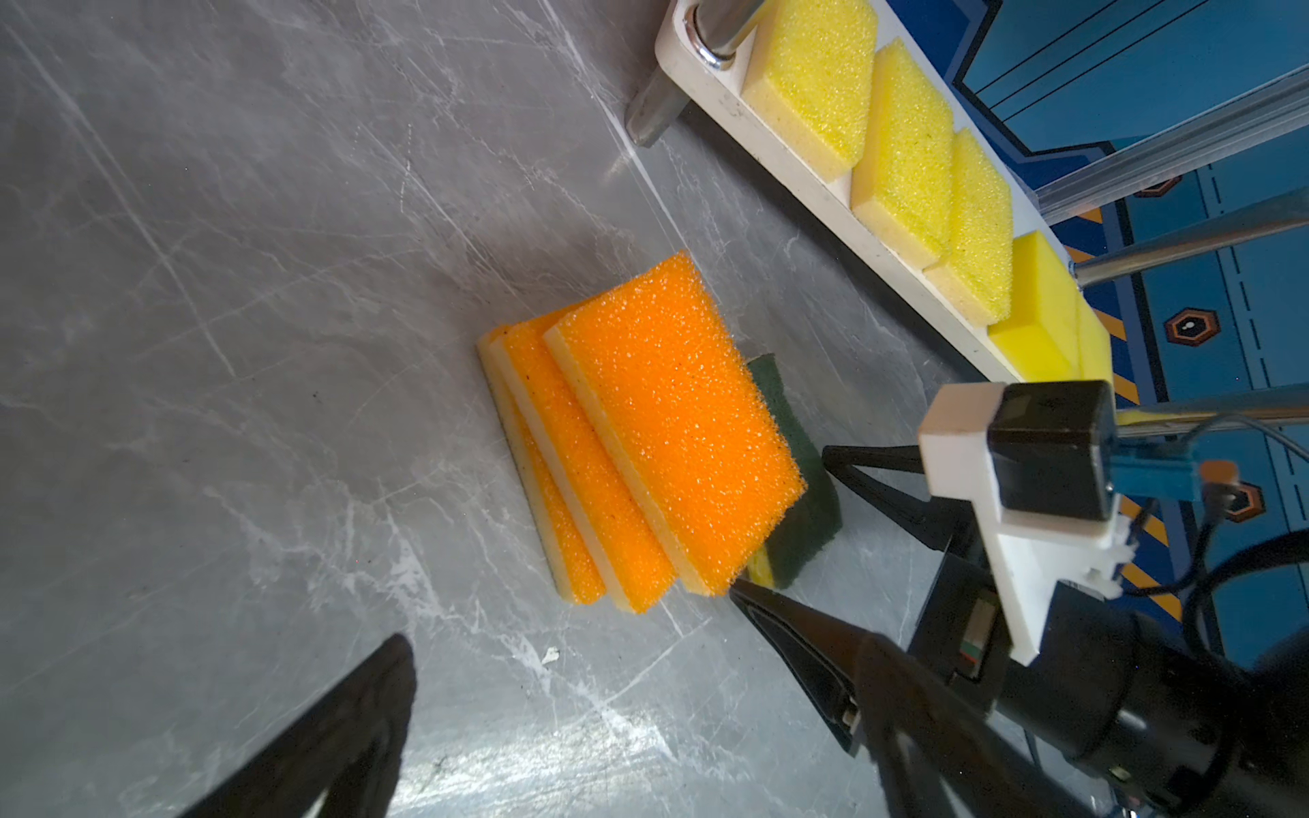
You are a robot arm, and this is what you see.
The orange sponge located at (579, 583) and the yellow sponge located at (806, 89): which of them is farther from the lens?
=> The yellow sponge is farther.
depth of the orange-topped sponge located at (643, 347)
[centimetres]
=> Around 17.6 cm.
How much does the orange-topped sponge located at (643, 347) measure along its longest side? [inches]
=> It measures roughly 4.5 in.
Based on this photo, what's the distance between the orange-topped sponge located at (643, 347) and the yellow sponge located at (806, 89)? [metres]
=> ~0.154 m
